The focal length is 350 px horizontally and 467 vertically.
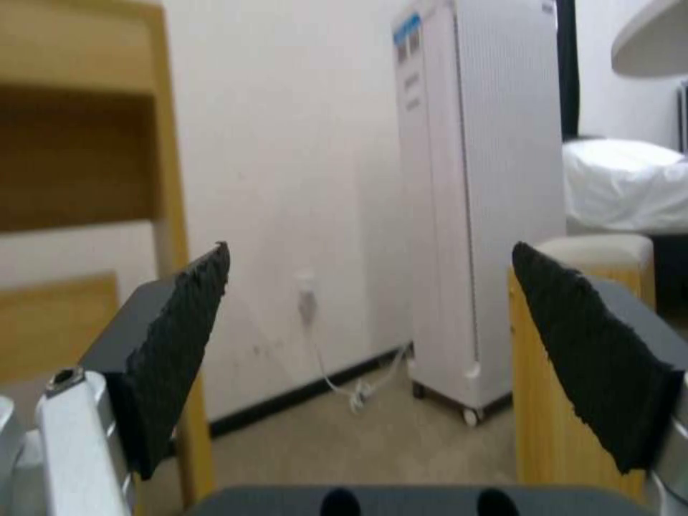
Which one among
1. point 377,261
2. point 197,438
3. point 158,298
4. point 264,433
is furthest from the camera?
point 377,261

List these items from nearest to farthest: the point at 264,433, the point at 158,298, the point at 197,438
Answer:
the point at 158,298 < the point at 197,438 < the point at 264,433

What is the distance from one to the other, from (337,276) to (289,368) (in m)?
0.345

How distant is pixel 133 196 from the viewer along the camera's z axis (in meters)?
0.772

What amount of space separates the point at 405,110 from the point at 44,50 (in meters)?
0.947

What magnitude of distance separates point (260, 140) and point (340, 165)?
1.163 ft

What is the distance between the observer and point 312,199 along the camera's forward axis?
1.424 meters

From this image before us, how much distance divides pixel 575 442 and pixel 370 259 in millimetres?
978

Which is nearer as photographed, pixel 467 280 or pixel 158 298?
pixel 158 298

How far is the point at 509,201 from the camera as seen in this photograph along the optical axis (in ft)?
3.620

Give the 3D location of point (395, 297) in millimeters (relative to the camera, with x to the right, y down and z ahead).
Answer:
(236, 144, 1666)

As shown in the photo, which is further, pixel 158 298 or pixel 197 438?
pixel 197 438

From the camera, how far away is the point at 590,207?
182.6cm

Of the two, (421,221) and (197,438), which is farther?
(421,221)

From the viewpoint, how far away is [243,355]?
1273mm

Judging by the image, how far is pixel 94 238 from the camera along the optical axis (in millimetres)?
1031

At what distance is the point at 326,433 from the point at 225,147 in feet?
2.710

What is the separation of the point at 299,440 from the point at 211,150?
0.805 metres

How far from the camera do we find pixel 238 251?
125.7cm

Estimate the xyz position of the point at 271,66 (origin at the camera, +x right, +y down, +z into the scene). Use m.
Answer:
(-0.287, -0.552, 1.330)

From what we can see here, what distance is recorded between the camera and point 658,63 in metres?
0.735

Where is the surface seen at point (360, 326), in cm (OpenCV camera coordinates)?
(6.1, 23.1, 155.7)

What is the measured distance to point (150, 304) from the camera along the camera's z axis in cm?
8.7
